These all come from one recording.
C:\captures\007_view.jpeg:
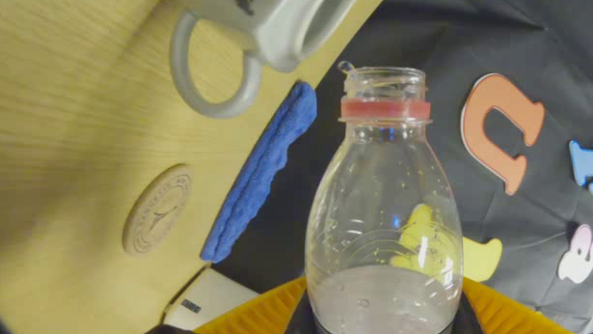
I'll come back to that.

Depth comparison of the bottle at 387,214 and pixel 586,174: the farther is pixel 586,174.
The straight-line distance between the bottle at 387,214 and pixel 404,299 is 3.6 centimetres.
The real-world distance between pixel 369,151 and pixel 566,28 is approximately 112.7 centimetres.
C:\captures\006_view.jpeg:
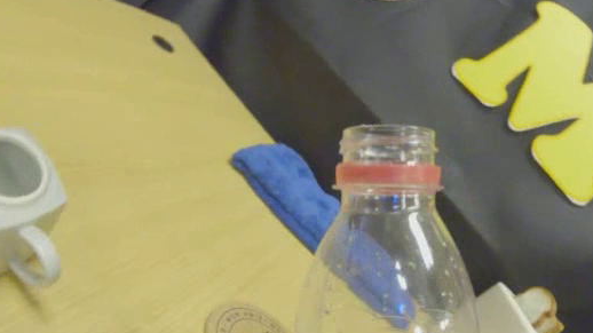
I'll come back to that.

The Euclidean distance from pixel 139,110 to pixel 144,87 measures 8.5 centimetres.
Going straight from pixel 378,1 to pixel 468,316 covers 74.1 centimetres.
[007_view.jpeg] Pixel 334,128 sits 67.4 centimetres from the camera.
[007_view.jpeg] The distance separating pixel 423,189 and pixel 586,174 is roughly 115.5 centimetres.
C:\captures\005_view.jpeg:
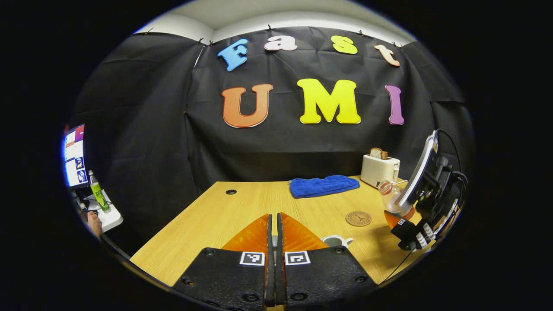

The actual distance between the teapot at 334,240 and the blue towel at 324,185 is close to 38.8 centimetres.
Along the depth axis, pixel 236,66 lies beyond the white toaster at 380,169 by 19.1 centimetres.
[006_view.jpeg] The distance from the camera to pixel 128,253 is 27.2 centimetres.
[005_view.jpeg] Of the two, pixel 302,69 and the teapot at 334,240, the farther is pixel 302,69.
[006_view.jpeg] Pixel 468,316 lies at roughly 9.0 centimetres from the camera.
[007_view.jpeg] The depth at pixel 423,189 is 9.9 centimetres.
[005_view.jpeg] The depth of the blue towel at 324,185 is 59.0 centimetres.
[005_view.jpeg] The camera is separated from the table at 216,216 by 40.7 centimetres.
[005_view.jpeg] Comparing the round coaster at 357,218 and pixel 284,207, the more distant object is pixel 284,207.
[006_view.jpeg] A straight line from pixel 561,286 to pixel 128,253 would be 63.1 centimetres long.
